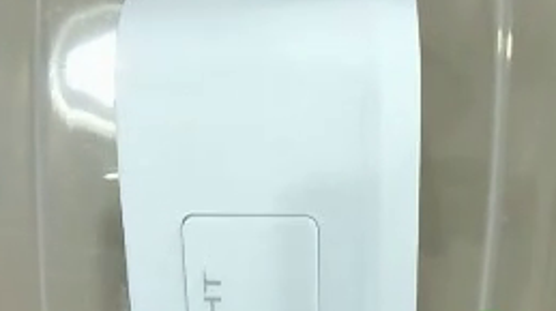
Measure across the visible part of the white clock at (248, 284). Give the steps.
Physical size ≈ 4.6 cm
Edge pixels: (127, 284), (415, 284)
Apparent size = 415 - 127 = 288 px
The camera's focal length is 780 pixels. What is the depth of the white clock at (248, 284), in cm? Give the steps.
Distance = focal length · physical size / apparent size = 780 · 4.6 / 288 = 12.5 cm
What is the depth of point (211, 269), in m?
0.121
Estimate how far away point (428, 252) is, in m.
0.195
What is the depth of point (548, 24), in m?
0.182
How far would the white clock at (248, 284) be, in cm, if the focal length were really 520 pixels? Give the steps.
Distance = focal length · physical size / apparent size = 520 · 4.6 / 288 = 8.3 cm
